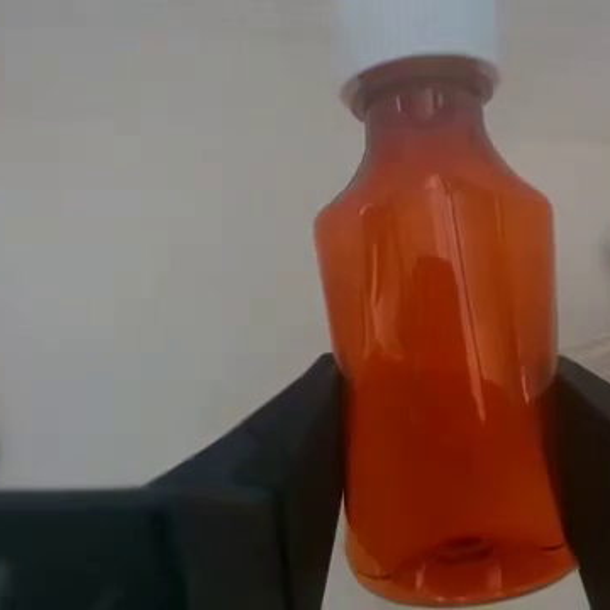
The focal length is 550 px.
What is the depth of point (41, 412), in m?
0.168
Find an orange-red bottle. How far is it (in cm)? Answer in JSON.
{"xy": [436, 229], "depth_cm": 8.4}
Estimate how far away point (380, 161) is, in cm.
9.1
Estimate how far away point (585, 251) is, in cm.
19.4
